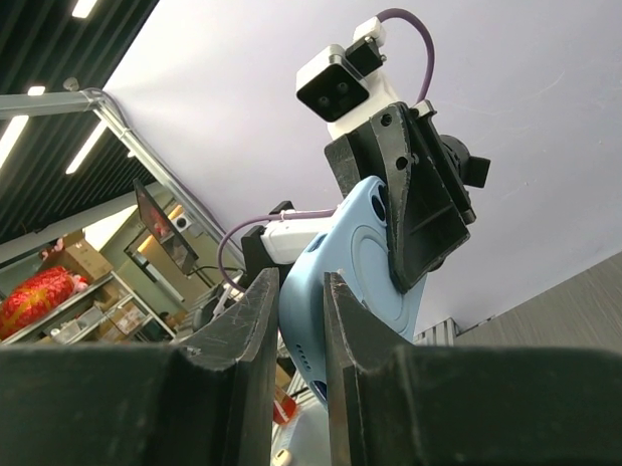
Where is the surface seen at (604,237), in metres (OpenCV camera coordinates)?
(0.550, 0.008, 0.733)

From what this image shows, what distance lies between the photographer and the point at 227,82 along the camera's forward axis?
0.813 metres

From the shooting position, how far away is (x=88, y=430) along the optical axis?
0.096ft

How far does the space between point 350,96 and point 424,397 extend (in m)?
0.277

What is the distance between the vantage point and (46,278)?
3593 mm

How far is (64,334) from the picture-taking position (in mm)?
3532

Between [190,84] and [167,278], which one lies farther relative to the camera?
[167,278]

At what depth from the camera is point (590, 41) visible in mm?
632

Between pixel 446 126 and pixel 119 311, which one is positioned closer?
pixel 446 126

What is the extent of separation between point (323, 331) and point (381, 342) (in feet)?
0.178

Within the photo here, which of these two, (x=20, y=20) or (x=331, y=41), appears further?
(x=20, y=20)

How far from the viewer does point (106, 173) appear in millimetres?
4378

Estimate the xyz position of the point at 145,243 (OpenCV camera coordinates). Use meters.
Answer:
(-2.181, 0.138, 5.152)

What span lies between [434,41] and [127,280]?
5.020 metres

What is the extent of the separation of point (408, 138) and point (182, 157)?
77.0cm

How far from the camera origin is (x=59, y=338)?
3.491 metres

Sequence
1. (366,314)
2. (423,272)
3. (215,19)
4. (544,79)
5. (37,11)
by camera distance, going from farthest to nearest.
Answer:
(37,11), (215,19), (544,79), (423,272), (366,314)

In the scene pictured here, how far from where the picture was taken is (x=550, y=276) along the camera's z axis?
31.16 inches

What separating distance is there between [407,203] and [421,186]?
0.083ft

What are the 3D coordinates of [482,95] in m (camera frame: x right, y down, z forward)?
(0.309, -0.247, 0.703)

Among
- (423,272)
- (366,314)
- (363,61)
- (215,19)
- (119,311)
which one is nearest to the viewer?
(366,314)

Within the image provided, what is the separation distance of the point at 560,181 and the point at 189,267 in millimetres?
791

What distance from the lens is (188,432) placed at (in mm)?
40
